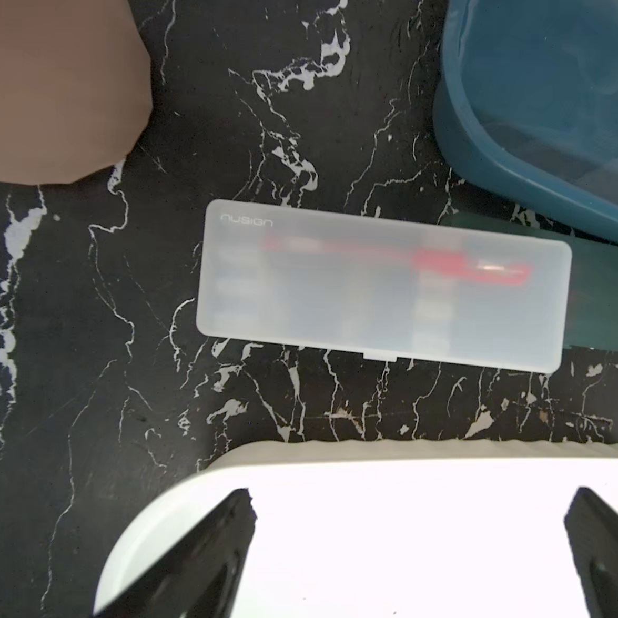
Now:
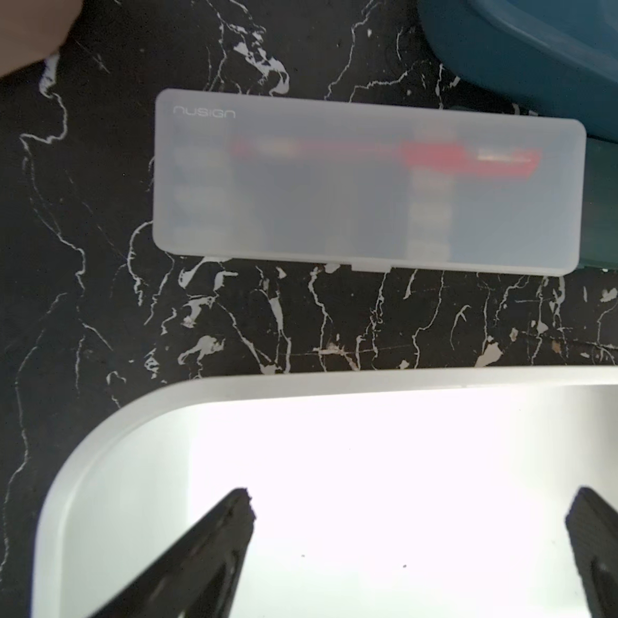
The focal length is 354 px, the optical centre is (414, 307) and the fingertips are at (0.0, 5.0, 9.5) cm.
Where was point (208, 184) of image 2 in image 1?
[246, 279]
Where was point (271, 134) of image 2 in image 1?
[302, 240]
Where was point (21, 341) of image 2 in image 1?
[76, 400]
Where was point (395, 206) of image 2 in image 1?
[404, 305]
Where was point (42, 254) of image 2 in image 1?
[99, 326]
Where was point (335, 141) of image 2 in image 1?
[355, 248]
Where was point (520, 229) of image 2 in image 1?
[510, 331]
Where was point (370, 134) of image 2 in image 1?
[385, 243]
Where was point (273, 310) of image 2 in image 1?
[292, 378]
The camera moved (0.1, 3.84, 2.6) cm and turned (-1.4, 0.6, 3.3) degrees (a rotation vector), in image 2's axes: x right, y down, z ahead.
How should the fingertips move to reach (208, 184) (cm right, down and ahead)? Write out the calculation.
In image 1: (246, 279)
Lens distortion: small
Corrected for the turn = (246, 279) rotated by (1.4, -0.6, -3.3) degrees = (240, 280)
Parallax in y = 280 - 184 = 96 px
Pixels from centre = 280 - 307 = -27 px
Depth = (focal length · move down - pixels from centre · move ahead) / parallax = (354 · 3.84 - (-27) · 2.6) / 96 = (1359.36 - (-70.2)) / 96 = 1429.56 / 96 = 14.9 cm
Right of the camera ≈ -8.7 cm
Down from the camera ≈ -4.9 cm
Offset = (right, down, depth) - fingertips = (-8.7, -4.9, 14.9) - (0.0, 5.0, 9.5) = (-8.7, -9.9, 5.4) cm
Between the fingers? no
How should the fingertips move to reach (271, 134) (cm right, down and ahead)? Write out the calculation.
In image 1: (302, 240)
Lens distortion: small
Corrected for the turn = (302, 240) rotated by (1.4, -0.6, -3.3) degrees = (293, 237)
Parallax in y = 237 - 134 = 103 px
Pixels from centre = 237 - 307 = -70 px
Depth = (focal length · move down - pixels from centre · move ahead) / parallax = (354 · 3.84 - (-70) · 2.6) / 103 = (1359.36 - (-182)) / 103 = 1541.36 / 103 = 15.0 cm
Right of the camera ≈ -6.1 cm
Down from the camera ≈ -6.9 cm
Offset = (right, down, depth) - fingertips = (-6.1, -6.9, 15.0) - (0.0, 5.0, 9.5) = (-6.1, -11.9, 5.5) cm
Between the fingers? no
